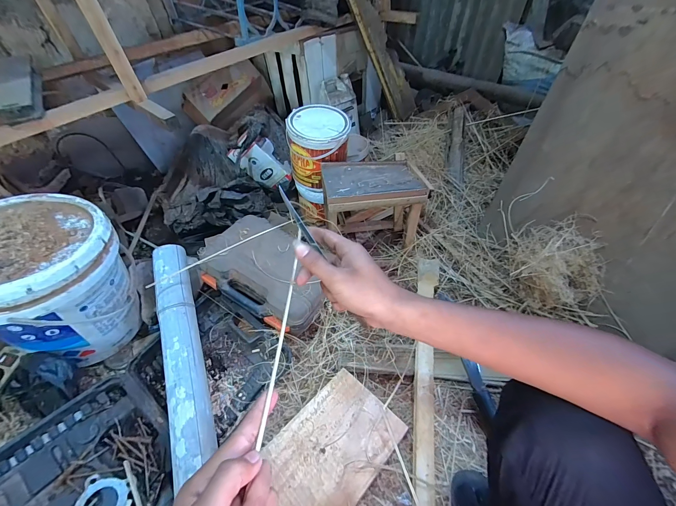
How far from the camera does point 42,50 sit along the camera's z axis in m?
0.97

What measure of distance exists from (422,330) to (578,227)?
23.88 inches

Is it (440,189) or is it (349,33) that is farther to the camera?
(349,33)

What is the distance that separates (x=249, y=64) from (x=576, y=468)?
4.953ft

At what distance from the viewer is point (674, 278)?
0.58m

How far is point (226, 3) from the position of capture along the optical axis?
1.19 meters

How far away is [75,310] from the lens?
2.009 feet

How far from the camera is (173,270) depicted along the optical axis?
74.8cm

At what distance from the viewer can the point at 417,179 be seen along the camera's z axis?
77.5 cm

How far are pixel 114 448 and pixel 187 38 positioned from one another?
1.26m

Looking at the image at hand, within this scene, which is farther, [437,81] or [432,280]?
[437,81]

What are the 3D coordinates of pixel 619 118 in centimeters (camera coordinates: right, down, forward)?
(59.3, -28.2, 61.6)

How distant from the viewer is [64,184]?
3.561 feet

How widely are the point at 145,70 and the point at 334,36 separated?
2.489 ft

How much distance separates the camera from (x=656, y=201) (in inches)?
23.30

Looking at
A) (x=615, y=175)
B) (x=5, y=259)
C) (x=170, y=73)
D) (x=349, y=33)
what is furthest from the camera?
(x=349, y=33)

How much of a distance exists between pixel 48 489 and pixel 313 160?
89.3 centimetres

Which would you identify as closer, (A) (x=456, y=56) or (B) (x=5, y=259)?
(B) (x=5, y=259)

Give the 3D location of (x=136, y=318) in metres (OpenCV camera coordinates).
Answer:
(-0.558, 0.182, 0.811)

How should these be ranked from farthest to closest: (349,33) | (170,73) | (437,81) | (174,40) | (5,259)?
(437,81) → (349,33) → (174,40) → (170,73) → (5,259)

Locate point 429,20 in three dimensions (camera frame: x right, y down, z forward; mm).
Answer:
(505, -1290, 1621)

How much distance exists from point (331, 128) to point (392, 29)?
140.1cm

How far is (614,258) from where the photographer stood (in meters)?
0.65
